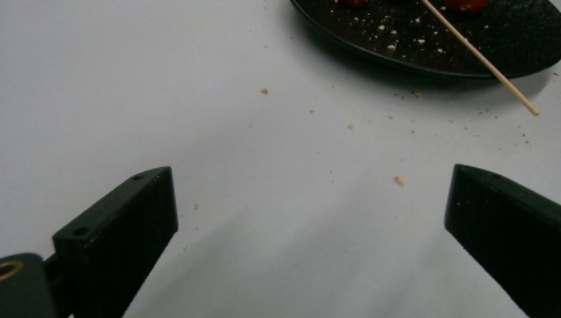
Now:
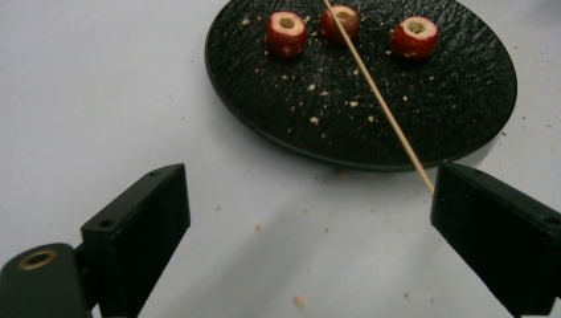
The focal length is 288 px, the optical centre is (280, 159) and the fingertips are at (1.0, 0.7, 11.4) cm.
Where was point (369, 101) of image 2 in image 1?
[435, 40]
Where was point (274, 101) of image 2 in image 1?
[353, 32]
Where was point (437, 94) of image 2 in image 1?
[494, 38]
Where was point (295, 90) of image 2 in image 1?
[368, 28]
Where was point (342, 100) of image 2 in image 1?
[410, 37]
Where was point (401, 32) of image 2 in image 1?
out of view
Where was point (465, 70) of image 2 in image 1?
[516, 21]
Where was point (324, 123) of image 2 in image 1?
[400, 51]
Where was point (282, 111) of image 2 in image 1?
[361, 39]
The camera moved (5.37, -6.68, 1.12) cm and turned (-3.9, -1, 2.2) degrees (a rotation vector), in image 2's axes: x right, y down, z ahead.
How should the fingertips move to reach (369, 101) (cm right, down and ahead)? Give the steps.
In image 1: (435, 40)
Lens distortion: small
With the camera's turn undone = (435, 40) rotated by (3.9, 1, -2.2) degrees = (441, 9)
Shift in y = 9 − 101 = -92 px
Pixels from centre = 9 − 159 = -150 px
Depth = (focal length × move down − pixels from centre × move ahead) ÷ shift = (288 × (-6.68) − (-150) × 1.12) ÷ (-92) = (-1923.84 − (-168)) ÷ (-92) = -1755.84 ÷ (-92) = 19.1 cm
Right of the camera = (x − centre x) × depth ÷ focal length = (369 − 280) × 19.1 ÷ 288 = 5.9 cm
Down from the camera = (y − centre y) × depth ÷ focal length = (101 − 159) × 19.1 ÷ 288 = -3.8 cm
Offset = (right, down, depth) − fingertips = (5.9, -3.8, 19.1) − (1.0, 0.7, 11.4) = (4.9, -4.5, 7.7) cm
Between the fingers? no
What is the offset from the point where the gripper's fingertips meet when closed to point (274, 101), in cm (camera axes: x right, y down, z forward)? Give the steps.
In image 1: (353, 32)
Lens distortion: small
With the camera's turn undone = (353, 32) rotated by (3.9, 1, -2.2) degrees = (355, 4)
Shift in y = 4 − 101 = -97 px
Pixels from centre = 4 − 159 = -155 px
Depth = (focal length × move down − pixels from centre × move ahead) ÷ shift = (288 × (-6.68) − (-155) × 1.12) ÷ (-97) = (-1923.84 − (-173.6)) ÷ (-97) = -1750.24 ÷ (-97) = 18.0 cm
Right of the camera = (x − centre x) × depth ÷ focal length = (274 − 280) × 18.0 ÷ 288 = -0.4 cm
Down from the camera = (y − centre y) × depth ÷ focal length = (101 − 159) × 18.0 ÷ 288 = -3.6 cm
Offset = (right, down, depth) − fingertips = (-0.4, -3.6, 18.0) − (1.0, 0.7, 11.4) = (-1.4, -4.3, 6.6) cm
Between the fingers? no
